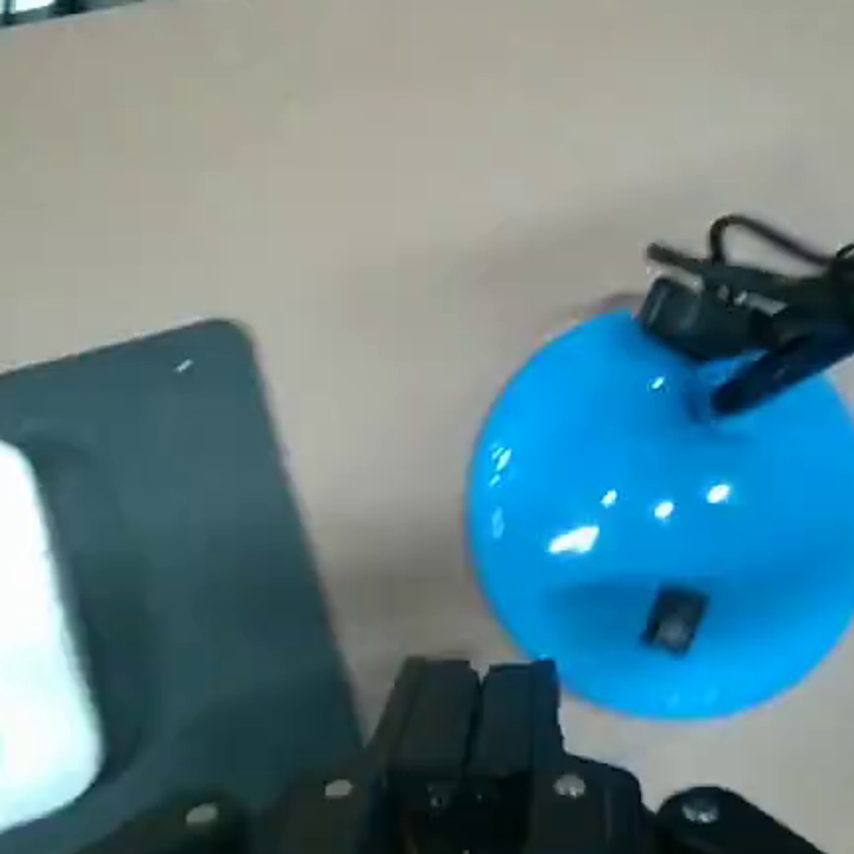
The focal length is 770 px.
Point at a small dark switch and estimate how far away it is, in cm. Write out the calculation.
Location: (677, 618)
Edges: (663, 649), (686, 588)
Span in pixels = √((686 − 663)² + (649 − 588)²) = 65 px
Real span ≈ 1.9 cm
Distance = focal length × real span ÷ span in pixels = 770 × 1.9 ÷ 65 = 22.5 cm
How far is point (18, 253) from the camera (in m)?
0.246
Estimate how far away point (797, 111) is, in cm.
28.2
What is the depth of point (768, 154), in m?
0.279
